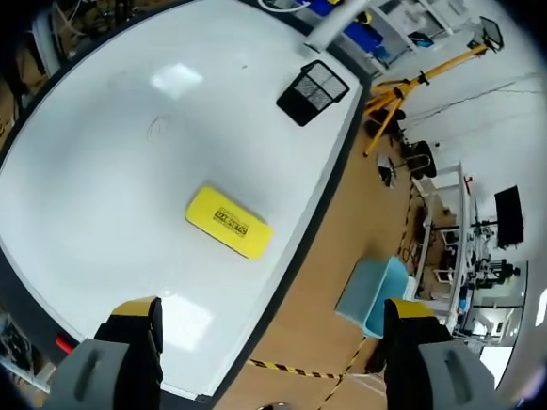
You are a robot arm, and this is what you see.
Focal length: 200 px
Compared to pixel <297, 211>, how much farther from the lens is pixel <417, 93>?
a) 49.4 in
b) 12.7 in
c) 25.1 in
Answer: a
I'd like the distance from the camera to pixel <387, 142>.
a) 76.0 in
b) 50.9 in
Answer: a
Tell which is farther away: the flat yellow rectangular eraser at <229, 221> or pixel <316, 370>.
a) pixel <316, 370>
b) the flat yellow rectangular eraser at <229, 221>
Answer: a
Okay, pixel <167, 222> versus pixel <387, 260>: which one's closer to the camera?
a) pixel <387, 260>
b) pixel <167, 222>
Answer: b
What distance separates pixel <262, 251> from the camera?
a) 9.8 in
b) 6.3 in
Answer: a
